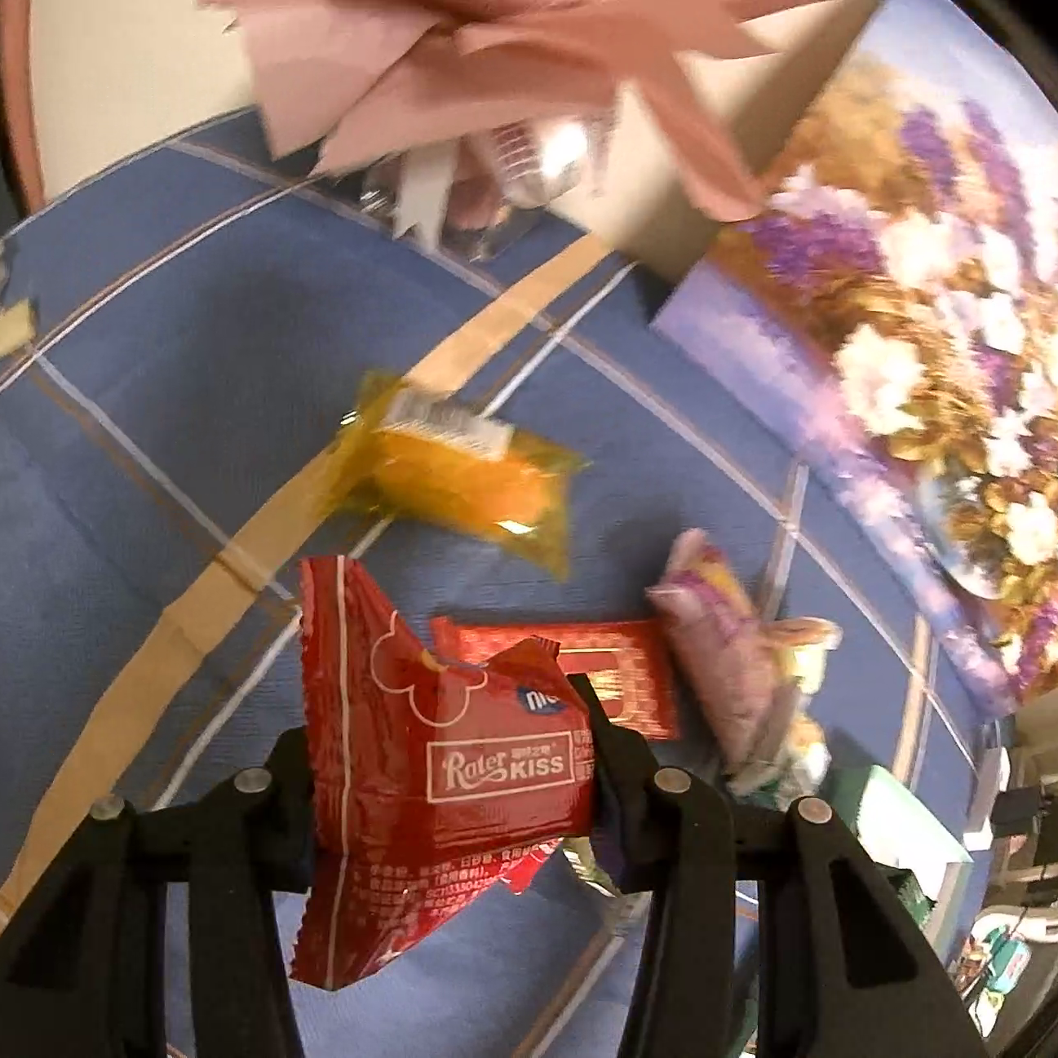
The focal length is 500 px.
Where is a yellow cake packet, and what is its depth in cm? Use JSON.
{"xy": [410, 452], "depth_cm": 19.0}
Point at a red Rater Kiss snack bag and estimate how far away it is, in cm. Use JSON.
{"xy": [447, 768], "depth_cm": 7.4}
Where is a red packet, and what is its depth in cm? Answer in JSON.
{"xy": [623, 658], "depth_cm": 21.4}
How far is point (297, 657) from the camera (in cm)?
18.8
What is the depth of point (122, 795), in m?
0.149
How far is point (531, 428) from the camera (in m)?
0.256
